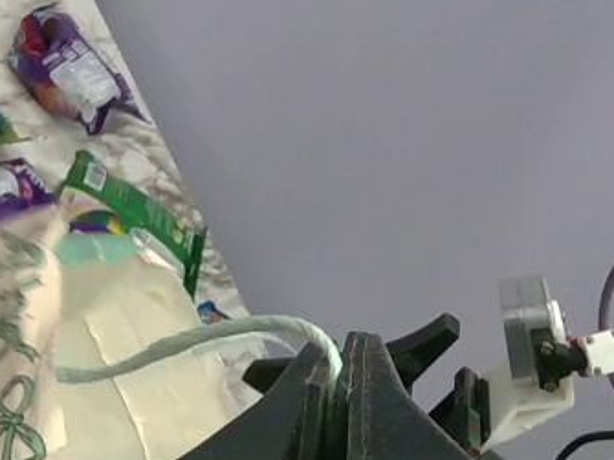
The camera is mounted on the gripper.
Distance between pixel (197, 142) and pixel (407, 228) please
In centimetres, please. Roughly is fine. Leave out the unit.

29

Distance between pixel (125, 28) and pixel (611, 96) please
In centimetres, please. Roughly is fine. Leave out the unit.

60

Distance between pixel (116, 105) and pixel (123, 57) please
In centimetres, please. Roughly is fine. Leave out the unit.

21

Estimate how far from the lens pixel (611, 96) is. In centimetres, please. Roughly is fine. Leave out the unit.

70

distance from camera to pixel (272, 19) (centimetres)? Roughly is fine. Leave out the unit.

86

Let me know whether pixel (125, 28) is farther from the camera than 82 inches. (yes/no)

No.

